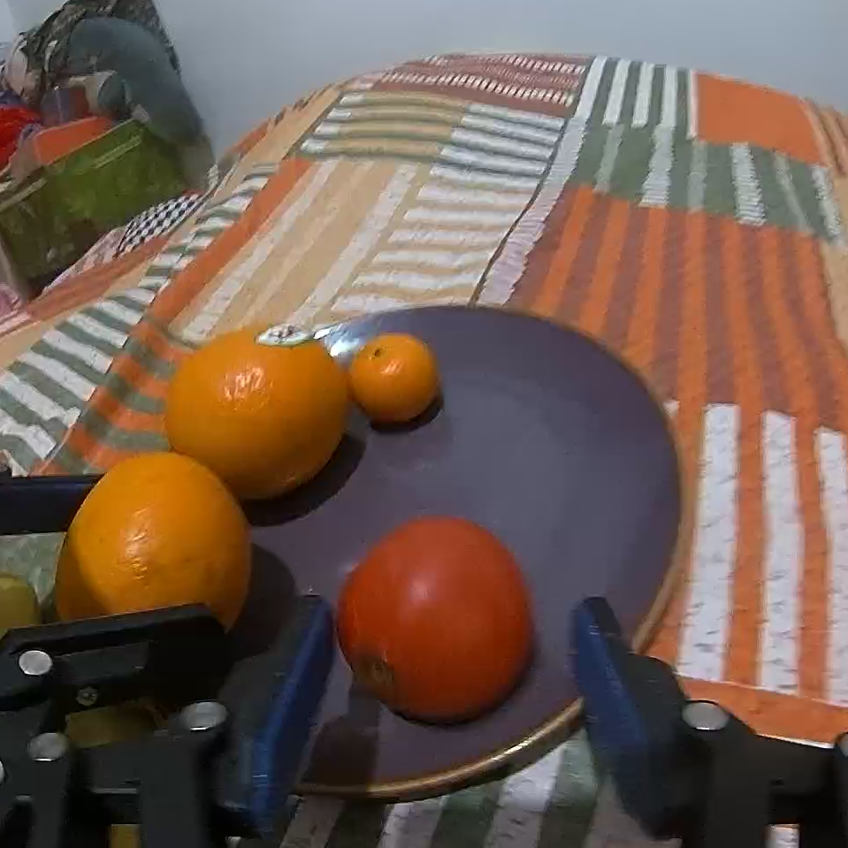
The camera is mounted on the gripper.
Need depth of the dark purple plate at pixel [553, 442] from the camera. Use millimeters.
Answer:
It's 181 mm away.
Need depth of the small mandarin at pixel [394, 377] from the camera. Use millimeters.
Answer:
It's 195 mm away.
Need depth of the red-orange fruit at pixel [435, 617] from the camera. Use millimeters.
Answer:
It's 112 mm away.
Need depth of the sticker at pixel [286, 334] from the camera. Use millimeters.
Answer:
It's 173 mm away.
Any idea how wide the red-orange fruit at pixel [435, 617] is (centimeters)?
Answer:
4.4 cm or so.
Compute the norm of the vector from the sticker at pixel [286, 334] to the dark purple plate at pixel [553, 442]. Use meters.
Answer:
Looks like 0.097 m.
